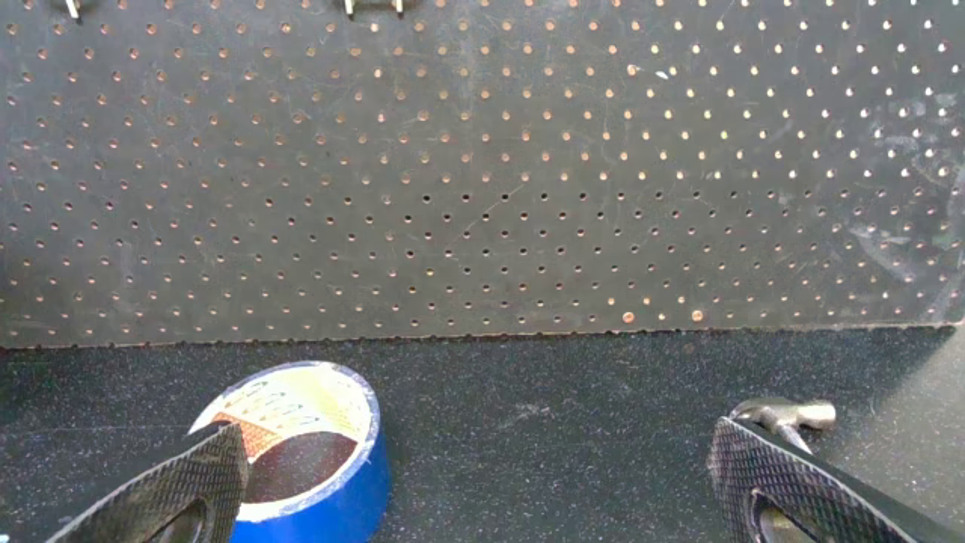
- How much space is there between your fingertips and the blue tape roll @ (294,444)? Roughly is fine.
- ~22 cm
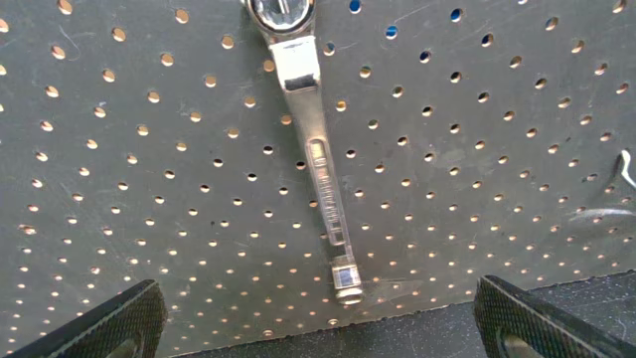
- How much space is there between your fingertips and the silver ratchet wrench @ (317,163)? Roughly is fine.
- ~7 cm
